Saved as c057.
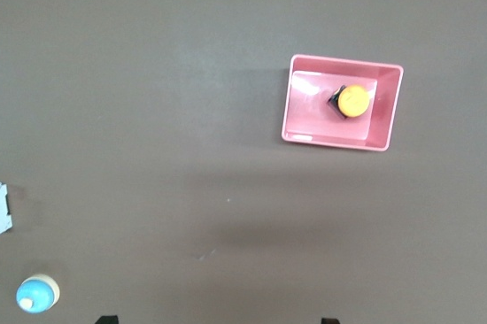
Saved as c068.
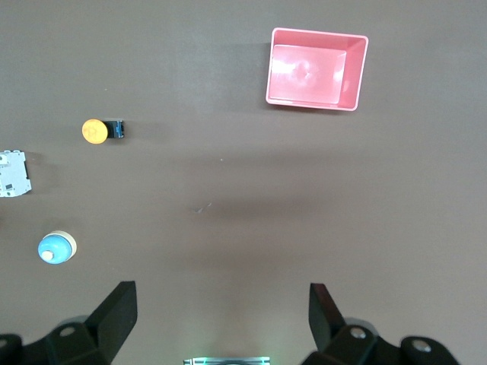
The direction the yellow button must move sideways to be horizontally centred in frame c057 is left.
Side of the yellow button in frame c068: left.
